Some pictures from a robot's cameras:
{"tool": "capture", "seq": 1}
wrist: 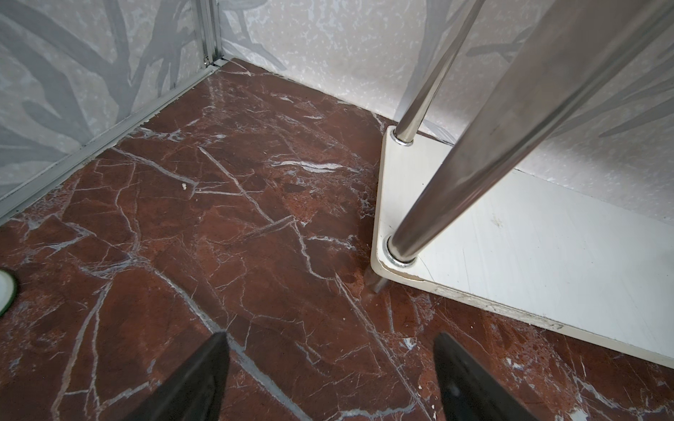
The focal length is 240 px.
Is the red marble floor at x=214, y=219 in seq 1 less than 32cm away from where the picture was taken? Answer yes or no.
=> Yes.
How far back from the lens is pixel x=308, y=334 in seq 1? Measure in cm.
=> 21.3cm.
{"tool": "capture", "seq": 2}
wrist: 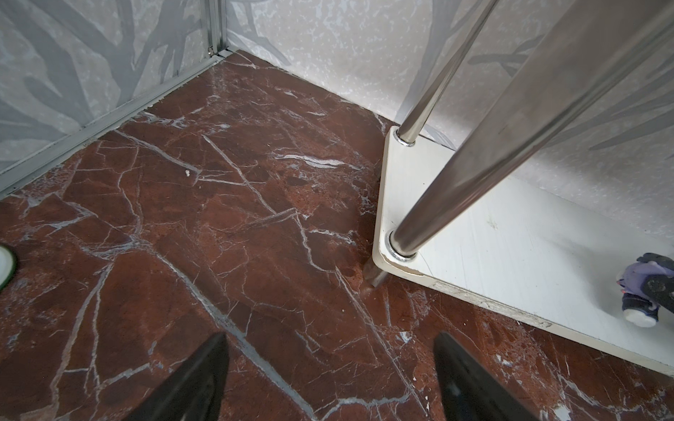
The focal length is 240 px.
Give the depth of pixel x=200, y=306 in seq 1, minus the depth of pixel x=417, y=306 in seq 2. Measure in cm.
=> -5.6cm.
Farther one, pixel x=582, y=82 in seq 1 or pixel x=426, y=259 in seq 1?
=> Pixel x=426, y=259 in seq 1.
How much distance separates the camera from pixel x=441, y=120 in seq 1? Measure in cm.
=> 47.8cm.
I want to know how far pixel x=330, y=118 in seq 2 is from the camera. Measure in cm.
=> 40.8cm.
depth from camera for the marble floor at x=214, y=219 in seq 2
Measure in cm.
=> 24.4cm.
